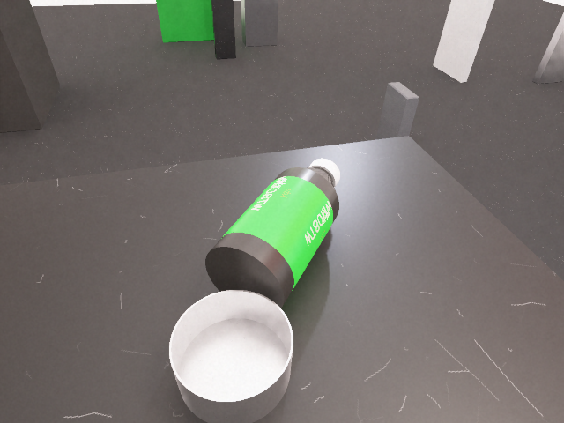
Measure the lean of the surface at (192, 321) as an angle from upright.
0 degrees.
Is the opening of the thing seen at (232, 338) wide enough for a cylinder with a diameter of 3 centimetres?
Yes.
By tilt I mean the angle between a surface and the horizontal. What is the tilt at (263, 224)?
1 degree.
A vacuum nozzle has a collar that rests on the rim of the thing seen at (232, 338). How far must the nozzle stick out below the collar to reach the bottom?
3 centimetres.
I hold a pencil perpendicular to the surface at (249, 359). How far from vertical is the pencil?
0 degrees.
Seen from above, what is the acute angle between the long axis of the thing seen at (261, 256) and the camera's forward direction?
25 degrees.
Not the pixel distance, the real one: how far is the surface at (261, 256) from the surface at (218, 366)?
7 centimetres.
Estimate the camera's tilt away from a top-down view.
50 degrees.
